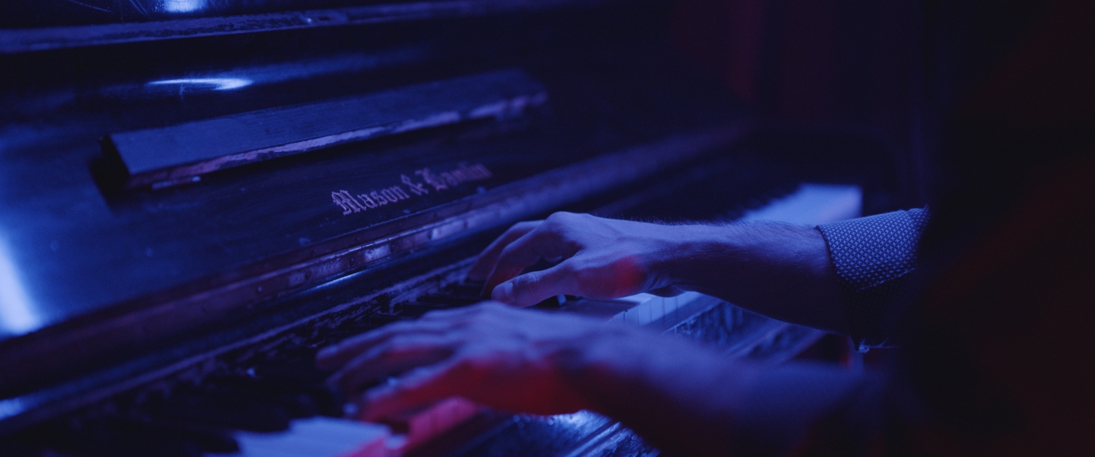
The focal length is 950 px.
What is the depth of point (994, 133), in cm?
56.2
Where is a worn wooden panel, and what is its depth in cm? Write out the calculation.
Position in the image: (317, 124)
Edges: (116, 157), (540, 85)
Apparent size = sqrt((540 - 116)^2 + (157 - 85)^2) = 430 px
Real size: about 40.0 cm
Depth = focal length * real size / apparent size = 950 * 40.0 / 430 = 88.4 cm
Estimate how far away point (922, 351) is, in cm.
59.1
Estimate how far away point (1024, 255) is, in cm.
55.8
